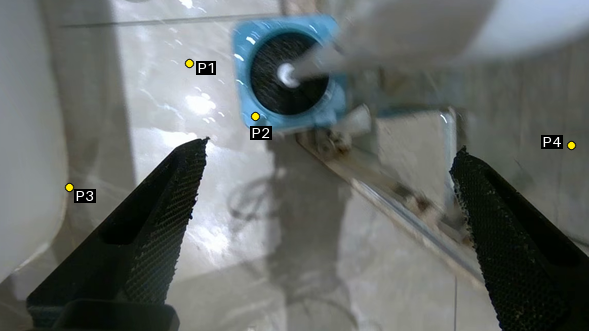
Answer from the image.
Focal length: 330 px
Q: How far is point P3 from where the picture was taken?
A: 46.4 cm
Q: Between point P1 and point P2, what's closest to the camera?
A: point P2
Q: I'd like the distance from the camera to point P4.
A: 55.0 cm
